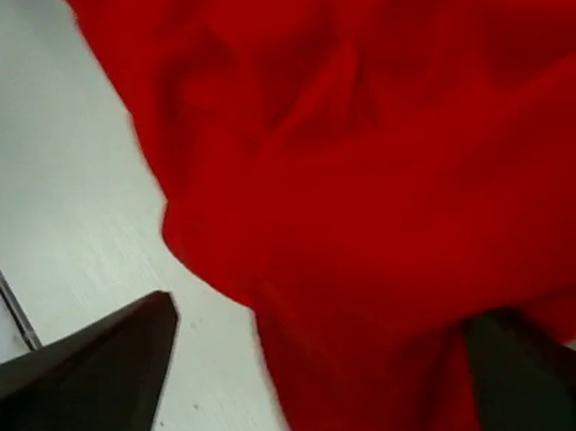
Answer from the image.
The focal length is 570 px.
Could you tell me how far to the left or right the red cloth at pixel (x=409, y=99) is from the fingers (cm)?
right: 2.8

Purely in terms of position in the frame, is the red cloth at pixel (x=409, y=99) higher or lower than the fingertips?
higher

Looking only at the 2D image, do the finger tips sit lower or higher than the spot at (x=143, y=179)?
lower

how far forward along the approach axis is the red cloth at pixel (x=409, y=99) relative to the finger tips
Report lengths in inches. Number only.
2.9

